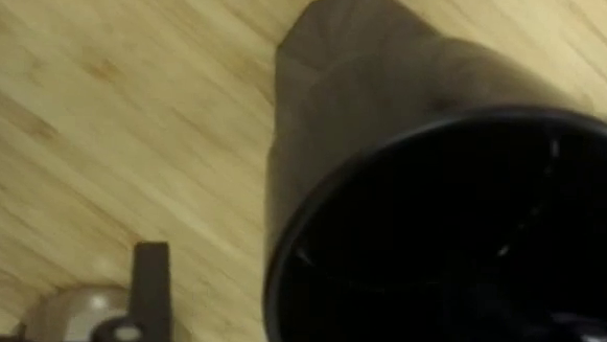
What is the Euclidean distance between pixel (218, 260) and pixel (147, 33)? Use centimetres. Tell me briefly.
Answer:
A straight line from pixel (218, 260) to pixel (147, 33) would be 9.5 cm long.
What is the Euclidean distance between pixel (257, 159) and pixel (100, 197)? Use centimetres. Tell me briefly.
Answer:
A straight line from pixel (257, 159) to pixel (100, 197) would be 6.1 cm long.
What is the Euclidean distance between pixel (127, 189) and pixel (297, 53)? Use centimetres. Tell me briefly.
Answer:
A straight line from pixel (127, 189) to pixel (297, 53) would be 8.7 cm long.
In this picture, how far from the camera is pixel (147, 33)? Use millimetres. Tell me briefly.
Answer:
The distance from the camera to pixel (147, 33) is 255 mm.
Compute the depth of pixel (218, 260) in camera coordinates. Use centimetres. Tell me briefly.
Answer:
The distance between the lens and pixel (218, 260) is 29.9 cm.
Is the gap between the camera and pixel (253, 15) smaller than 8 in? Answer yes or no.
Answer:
no
